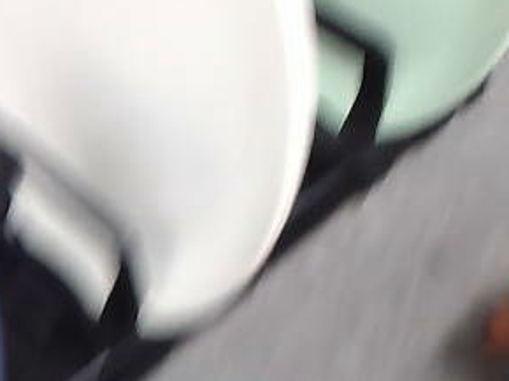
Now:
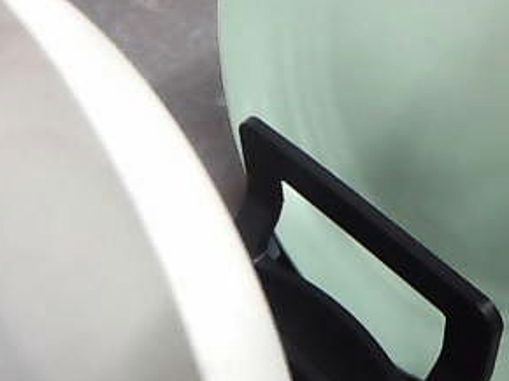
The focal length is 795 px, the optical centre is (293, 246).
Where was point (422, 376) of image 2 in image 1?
[337, 131]
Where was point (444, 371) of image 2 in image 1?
[358, 108]
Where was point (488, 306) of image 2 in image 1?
[378, 52]
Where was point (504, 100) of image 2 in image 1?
out of view
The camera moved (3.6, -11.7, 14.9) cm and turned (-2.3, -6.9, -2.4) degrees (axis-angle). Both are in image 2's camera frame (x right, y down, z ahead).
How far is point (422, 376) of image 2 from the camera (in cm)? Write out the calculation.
Same point in image 1: (337, 131)
Lens distortion: small
With the camera's turn undone = (337, 131) rotated by (2.3, 6.9, 2.4) degrees = (440, 100)
Shift in y = 100 - 376 = -276 px
Pixels from centre = 100 - 246 = -146 px
Depth = (focal length * move down - pixels from centre * move ahead) / shift = (795 * (-11.7) - (-146) * 14.9) / (-276) = (-9301.5 - (-2175.4)) / (-276) = -7126.1 / (-276) = 25.8 cm
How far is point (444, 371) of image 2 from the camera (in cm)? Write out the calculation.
Same point in image 1: (358, 108)
Lens distortion: small
With the camera's turn undone = (358, 108) rotated by (2.3, 6.9, 2.4) degrees = (463, 77)
Shift in y = 77 - 371 = -294 px
Pixels from centre = 77 - 246 = -169 px
Depth = (focal length * move down - pixels from centre * move ahead) / shift = (795 * (-11.7) - (-169) * 14.9) / (-294) = (-9301.5 - (-2518.1)) / (-294) = -6783.4 / (-294) = 23.1 cm
